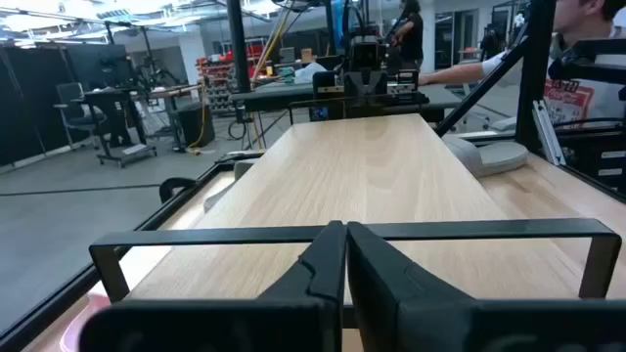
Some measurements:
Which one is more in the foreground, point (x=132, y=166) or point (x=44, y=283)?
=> point (x=44, y=283)
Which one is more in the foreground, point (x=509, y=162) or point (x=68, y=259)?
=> point (x=509, y=162)
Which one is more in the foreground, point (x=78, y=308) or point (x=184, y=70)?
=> point (x=78, y=308)
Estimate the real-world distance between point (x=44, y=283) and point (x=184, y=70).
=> 3.15 m
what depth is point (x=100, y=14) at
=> 3.88 m
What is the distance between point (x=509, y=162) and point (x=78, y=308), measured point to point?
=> 0.67 m
